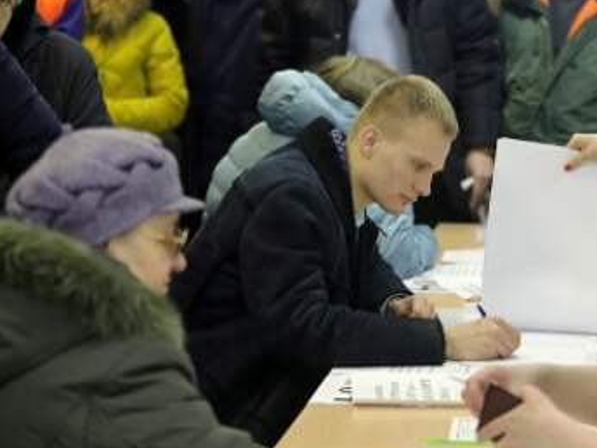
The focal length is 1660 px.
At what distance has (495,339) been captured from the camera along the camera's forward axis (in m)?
3.24

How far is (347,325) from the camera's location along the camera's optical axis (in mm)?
3171

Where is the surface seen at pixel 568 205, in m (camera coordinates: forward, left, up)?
(3.47, -0.57, 0.04)

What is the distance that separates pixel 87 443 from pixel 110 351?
0.37 feet

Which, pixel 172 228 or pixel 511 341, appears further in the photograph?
pixel 511 341

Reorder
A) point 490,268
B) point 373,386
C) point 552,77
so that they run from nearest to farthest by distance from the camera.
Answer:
point 373,386 < point 490,268 < point 552,77

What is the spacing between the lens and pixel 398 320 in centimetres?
323

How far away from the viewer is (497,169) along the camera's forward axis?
347 centimetres

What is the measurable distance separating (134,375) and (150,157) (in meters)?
0.36

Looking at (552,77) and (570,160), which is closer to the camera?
(570,160)

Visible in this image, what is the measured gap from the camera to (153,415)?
202cm

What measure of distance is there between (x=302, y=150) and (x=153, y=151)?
3.65 feet

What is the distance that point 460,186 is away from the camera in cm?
533

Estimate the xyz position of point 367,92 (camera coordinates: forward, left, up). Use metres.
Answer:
(4.01, -0.17, 0.32)

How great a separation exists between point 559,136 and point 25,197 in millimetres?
3498

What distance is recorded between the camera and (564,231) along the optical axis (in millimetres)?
3502

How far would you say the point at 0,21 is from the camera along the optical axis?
13.1 feet

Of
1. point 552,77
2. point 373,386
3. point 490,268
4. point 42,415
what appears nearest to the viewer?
point 42,415

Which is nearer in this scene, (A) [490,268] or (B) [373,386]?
(B) [373,386]

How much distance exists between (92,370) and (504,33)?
3.86 metres

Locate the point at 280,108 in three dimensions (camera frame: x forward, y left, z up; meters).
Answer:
(3.93, 0.04, 0.27)

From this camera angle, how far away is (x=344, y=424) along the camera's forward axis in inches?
109

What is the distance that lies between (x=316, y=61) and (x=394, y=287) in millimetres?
2030
